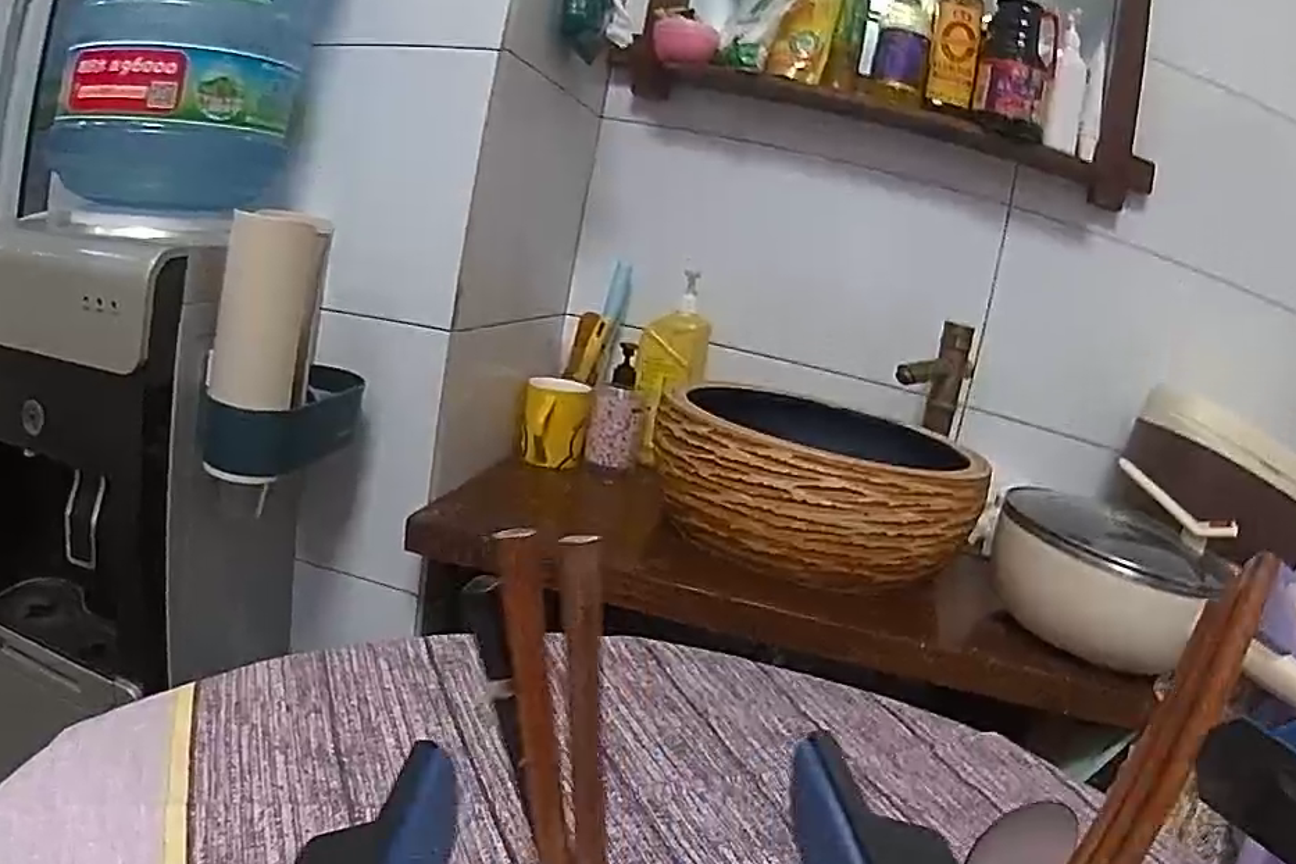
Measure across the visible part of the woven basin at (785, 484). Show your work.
True size ≈ 34.0 cm
Opposite edges: (656, 449), (970, 533)
Size in the image = √((970 - 656)² + (533 - 449)²) = 325 px
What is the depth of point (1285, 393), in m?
1.005
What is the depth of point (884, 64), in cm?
94.2
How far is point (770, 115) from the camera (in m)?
1.073
